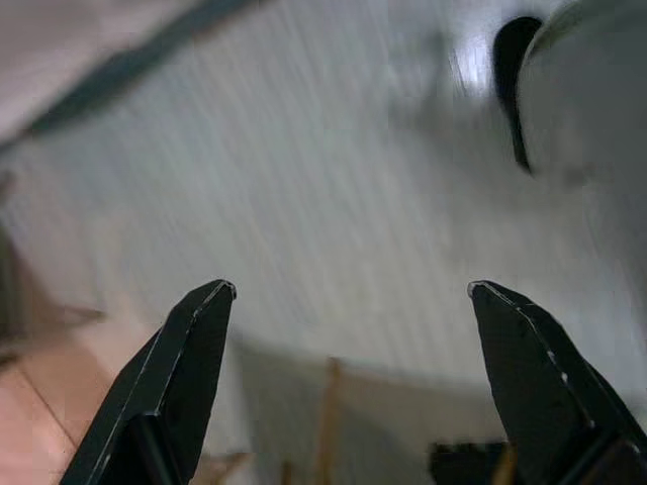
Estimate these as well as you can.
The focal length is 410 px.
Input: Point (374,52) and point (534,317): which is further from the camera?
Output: point (374,52)
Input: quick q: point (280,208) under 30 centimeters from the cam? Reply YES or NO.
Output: NO
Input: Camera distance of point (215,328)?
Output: 9.4 centimeters
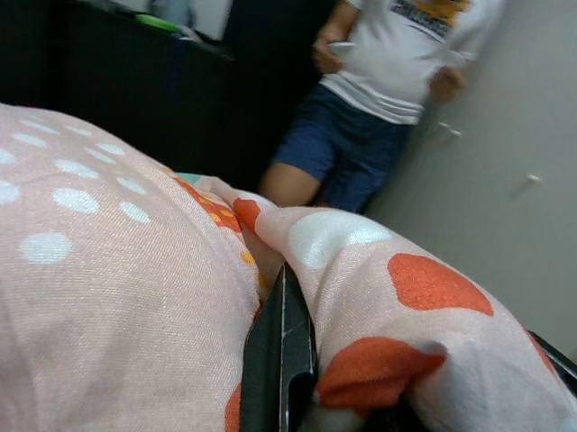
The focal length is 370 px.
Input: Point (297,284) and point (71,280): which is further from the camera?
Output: point (297,284)
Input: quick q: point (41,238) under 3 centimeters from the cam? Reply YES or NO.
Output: NO
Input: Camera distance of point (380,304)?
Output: 6.6 centimeters
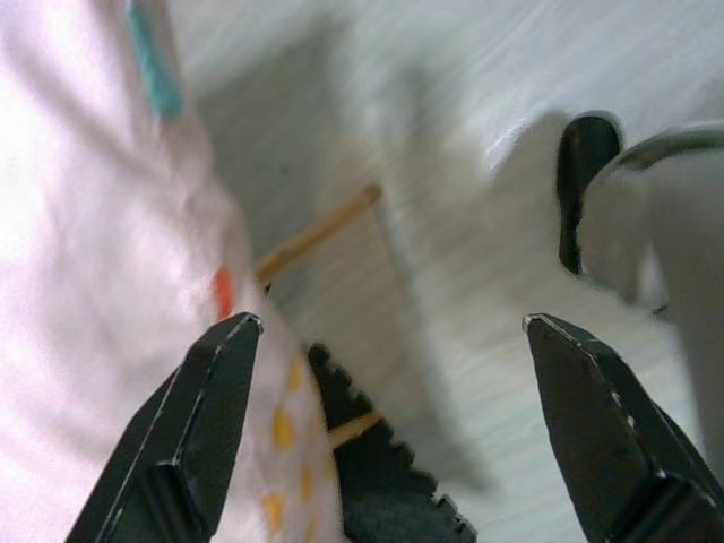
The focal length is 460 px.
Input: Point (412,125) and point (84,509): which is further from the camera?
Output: point (412,125)
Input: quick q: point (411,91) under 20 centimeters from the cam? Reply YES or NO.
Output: NO
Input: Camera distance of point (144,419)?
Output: 7.5 centimeters
